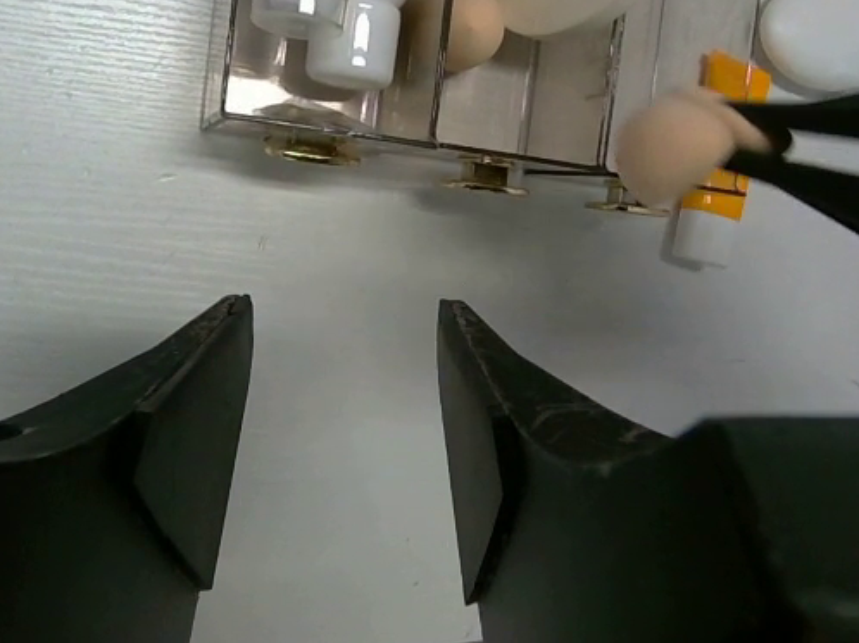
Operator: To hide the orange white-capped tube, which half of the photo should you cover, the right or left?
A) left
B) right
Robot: B
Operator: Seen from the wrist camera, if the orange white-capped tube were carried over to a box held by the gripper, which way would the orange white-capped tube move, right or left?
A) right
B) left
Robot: B
